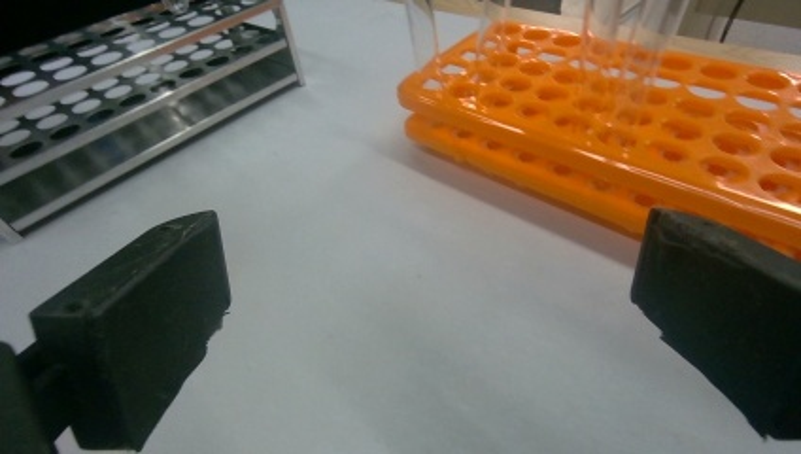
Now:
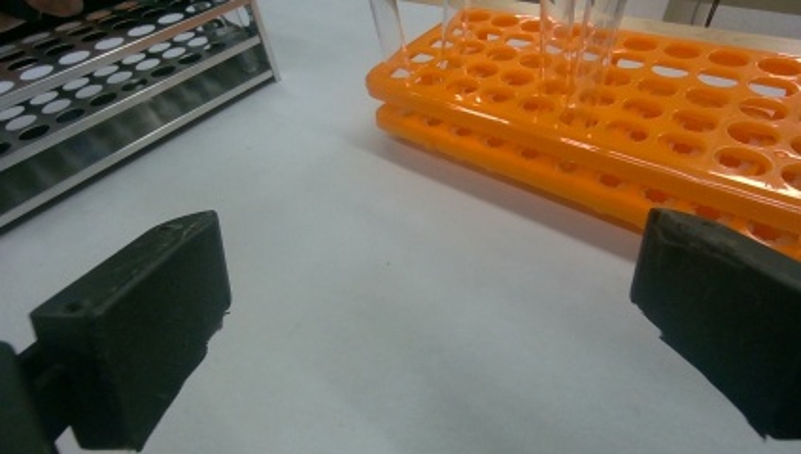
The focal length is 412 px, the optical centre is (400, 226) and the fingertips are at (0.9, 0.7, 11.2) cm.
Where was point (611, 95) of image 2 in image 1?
[649, 115]
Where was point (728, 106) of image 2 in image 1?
[769, 130]
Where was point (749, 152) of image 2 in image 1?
[792, 178]
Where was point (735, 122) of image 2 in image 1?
[777, 146]
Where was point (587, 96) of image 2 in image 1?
[624, 114]
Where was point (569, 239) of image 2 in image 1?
[599, 257]
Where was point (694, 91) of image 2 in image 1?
[733, 114]
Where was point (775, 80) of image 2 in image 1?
out of view
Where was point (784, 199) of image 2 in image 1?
out of view
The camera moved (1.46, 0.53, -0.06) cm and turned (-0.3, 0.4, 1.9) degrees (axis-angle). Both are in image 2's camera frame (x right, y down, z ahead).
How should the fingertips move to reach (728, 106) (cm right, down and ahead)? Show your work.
Same point in image 1: (769, 130)
Lens distortion: small
Without the rotation = (769, 130) rotated by (0.3, -0.4, -1.9) degrees = (761, 116)
Shift in x = 761 − 728 = 33 px
Pixels from centre = 761 − 400 = 361 px
Depth = (focal length × move right − pixels from centre × move ahead) / shift = (412 × 1.46 − 361 × (-0.06)) / 33 = (601.52 − (-21.66)) / 33 = 623.18 / 33 = 18.9 cm
Right of the camera ≈ 15.2 cm
Down from the camera ≈ -5.6 cm
From the fingertips = (right, down, depth) − fingertips = (15.2, -5.6, 18.9) − (0.9, 0.7, 11.2) = (14.3, -6.3, 7.7) cm
Would closing now pinch that exact spot? no
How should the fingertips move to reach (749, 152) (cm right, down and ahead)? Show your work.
Same point in image 1: (792, 178)
Lens distortion: small
Without the rotation = (792, 178) rotated by (0.3, -0.4, -1.9) degrees = (785, 163)
Shift in x = 785 − 749 = 36 px
Pixels from centre = 785 − 400 = 385 px
Depth = (focal length × move right − pixels from centre × move ahead) / shift = (412 × 1.46 − 385 × (-0.06)) / 36 = (601.52 − (-23.1)) / 36 = 624.62 / 36 = 17.4 cm
Right of the camera ≈ 14.9 cm
Down from the camera ≈ -3.2 cm
From the fingertips = (right, down, depth) − fingertips = (14.9, -3.2, 17.4) − (0.9, 0.7, 11.2) = (14.0, -3.9, 6.2) cm
Would closing now pinch that exact spot? no
